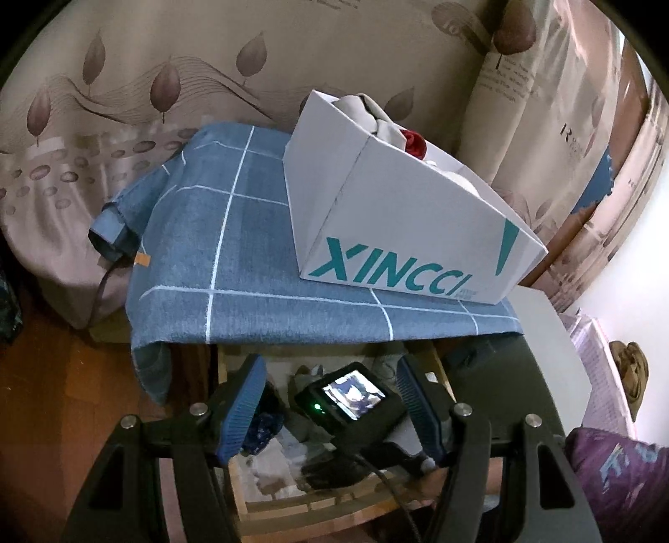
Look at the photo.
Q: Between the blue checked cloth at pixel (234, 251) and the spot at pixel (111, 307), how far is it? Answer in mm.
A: 402 mm
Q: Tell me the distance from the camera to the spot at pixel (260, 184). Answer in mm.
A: 268 mm
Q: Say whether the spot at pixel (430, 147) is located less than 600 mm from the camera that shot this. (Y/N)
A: Y
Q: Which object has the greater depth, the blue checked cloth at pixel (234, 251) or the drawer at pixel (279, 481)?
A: The drawer
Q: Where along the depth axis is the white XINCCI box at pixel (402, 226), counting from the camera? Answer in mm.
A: 174 mm
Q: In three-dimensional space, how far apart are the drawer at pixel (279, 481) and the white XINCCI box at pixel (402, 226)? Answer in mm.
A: 335 mm
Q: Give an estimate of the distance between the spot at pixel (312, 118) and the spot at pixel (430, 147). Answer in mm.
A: 219 mm
